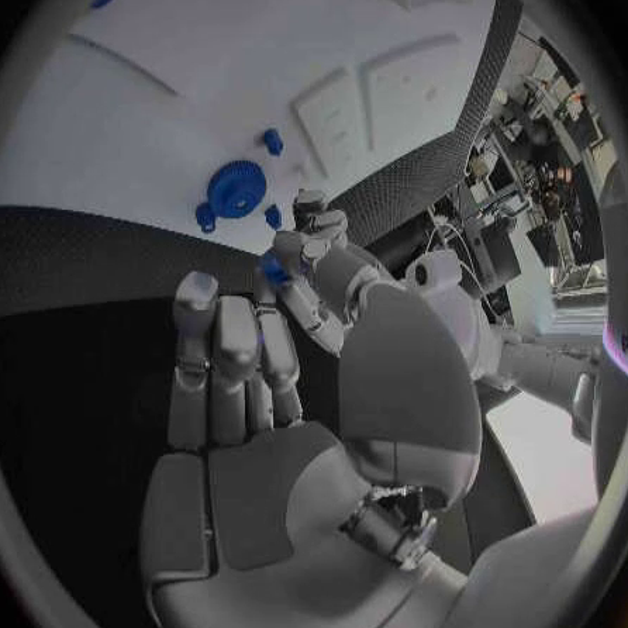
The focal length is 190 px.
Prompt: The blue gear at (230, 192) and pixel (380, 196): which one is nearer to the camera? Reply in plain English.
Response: Of the blue gear at (230, 192) and pixel (380, 196), the lower depth value goes to the blue gear at (230, 192).

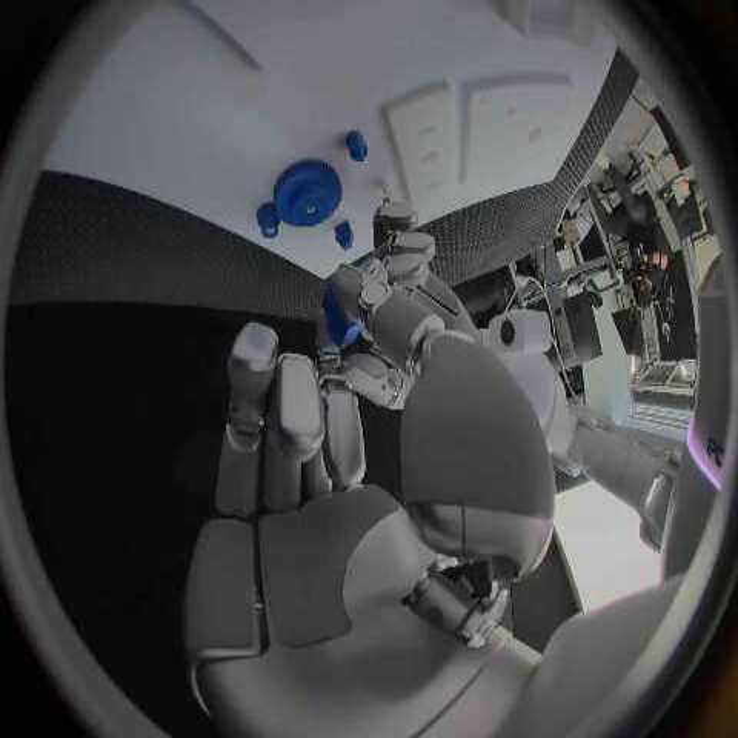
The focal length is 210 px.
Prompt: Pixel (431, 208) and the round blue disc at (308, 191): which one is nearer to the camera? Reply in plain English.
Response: Of pixel (431, 208) and the round blue disc at (308, 191), the lower depth value goes to the round blue disc at (308, 191).

